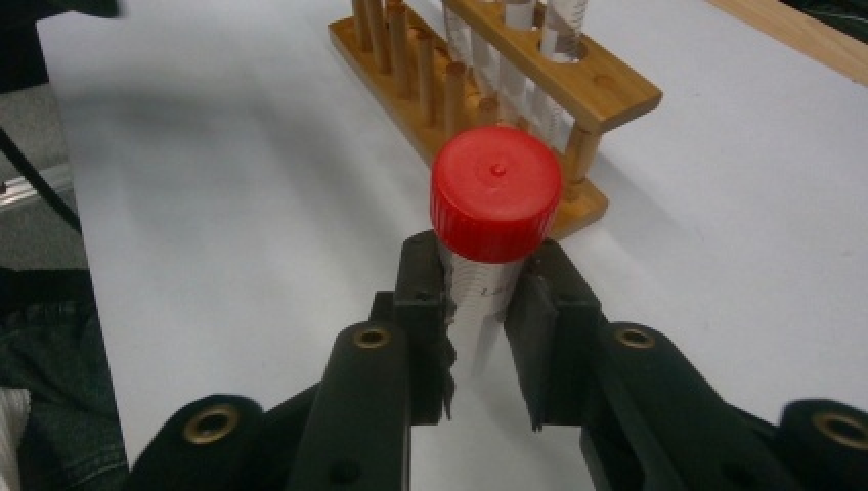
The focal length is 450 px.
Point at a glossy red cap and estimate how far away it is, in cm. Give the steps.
Position in the image: (496, 172)
Endpoints: (495, 127), (495, 262)
Apparent span = 262 - 127 = 135 px
Real span: about 2.2 cm
Distance = focal length * real span / apparent span = 450 * 2.2 / 135 = 7.3 cm
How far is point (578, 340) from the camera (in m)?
0.074
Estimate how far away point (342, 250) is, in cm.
24.3
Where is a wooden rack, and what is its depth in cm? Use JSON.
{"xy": [604, 84], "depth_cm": 18.7}
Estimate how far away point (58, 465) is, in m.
0.241
